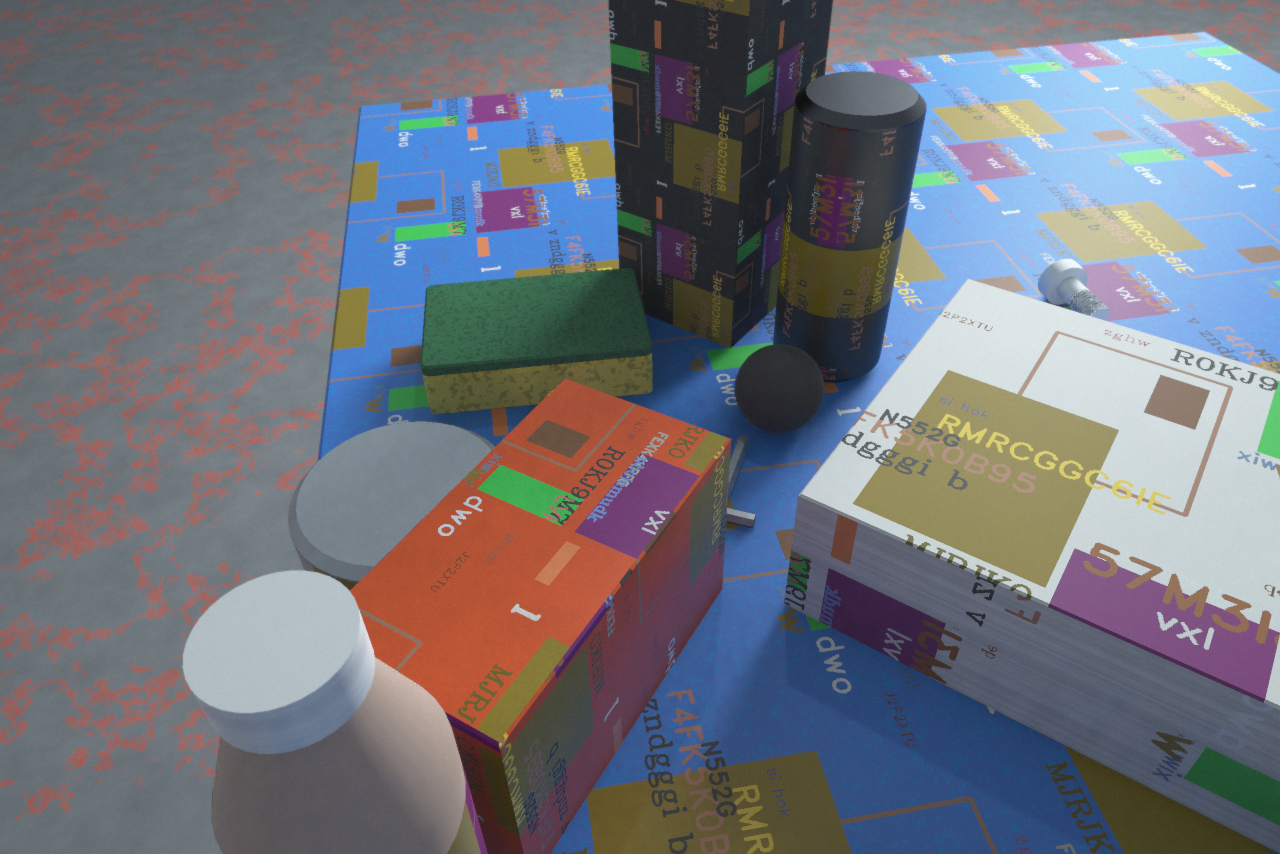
Q1. Next, the distance between the can near (846, 216) and the box near (555, 598). In millimeters, please. Answer in JSON.
A1. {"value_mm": 218}

Q2. Tell me how far into the scene the can near (846, 216) sits, measured from the camera. In millimeters, please. Answer in JSON.
A2. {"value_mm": 394}

Q3. Please give distance of the bolt near (1070, 289) from the surface at (103, 640). In millimeters, please. Answer in JSON.
A3. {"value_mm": 1191}

Q4. closer one? the surface at (333, 182) / the box near (555, 598)
Answer in JSON.
A4. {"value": "box near (555, 598)"}

Q5. Work out whether the bolt near (1070, 289) or the surface at (61, 668) is the more distant one. Answer in JSON.
A5. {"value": "surface at (61, 668)"}

Q6. Give me the range from the camera to the surface at (369, 251). In millimeters, please. Answer in JSON.
A6. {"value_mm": 557}

